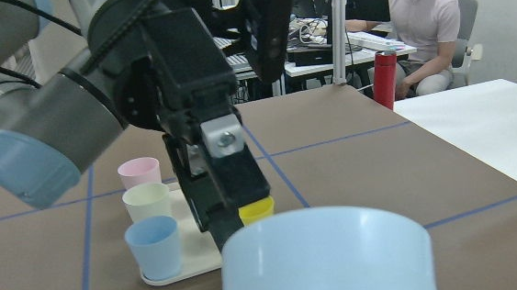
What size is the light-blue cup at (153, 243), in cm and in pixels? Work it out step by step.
Physical size ≈ 9.9 cm
Edge pixels: (149, 218), (159, 280)
Apparent size = √((159 - 149)² + (280 - 218)²) = 63 px
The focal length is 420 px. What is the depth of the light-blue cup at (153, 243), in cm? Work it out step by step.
Depth = focal length × physical size / apparent size = 420 × 9.9 / 63 = 66.0 cm
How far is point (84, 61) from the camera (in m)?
0.365
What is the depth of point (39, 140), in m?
0.355
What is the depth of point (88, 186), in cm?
95.0
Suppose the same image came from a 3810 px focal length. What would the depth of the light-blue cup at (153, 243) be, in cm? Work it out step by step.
Depth = focal length × physical size / apparent size = 3810 × 9.9 / 63 = 598.7 cm
